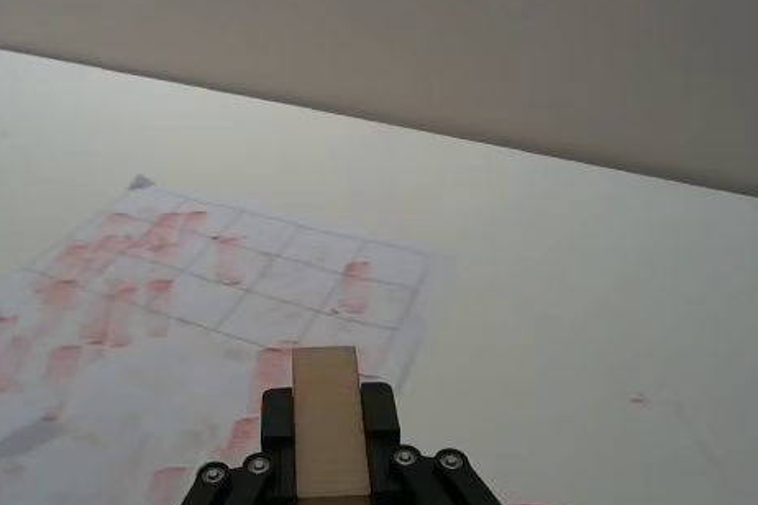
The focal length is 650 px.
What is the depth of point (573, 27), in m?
0.406
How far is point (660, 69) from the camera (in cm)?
39.7
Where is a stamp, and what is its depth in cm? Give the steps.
Location: (328, 451)
Edges: (296, 443), (366, 441)
Apparent size = sqrt((366 - 296)^2 + (443 - 441)^2) = 70 px
Actual size ≈ 1.7 cm
Distance = focal length * actual size / apparent size = 650 * 1.7 / 70 = 15.8 cm
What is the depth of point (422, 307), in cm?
32.1
